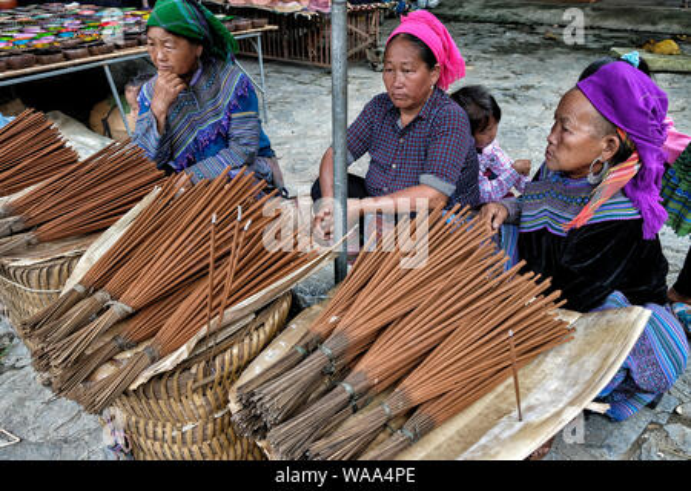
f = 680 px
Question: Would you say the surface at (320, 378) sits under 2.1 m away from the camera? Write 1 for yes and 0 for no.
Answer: 1

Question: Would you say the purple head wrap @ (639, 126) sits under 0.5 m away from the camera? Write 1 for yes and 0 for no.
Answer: 0

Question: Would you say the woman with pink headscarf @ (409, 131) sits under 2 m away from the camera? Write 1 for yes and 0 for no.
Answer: 1

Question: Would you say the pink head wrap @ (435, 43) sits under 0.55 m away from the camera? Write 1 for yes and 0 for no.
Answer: 0

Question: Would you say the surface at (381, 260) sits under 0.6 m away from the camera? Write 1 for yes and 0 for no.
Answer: 0

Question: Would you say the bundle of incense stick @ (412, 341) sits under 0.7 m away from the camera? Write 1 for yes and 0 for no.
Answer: 0

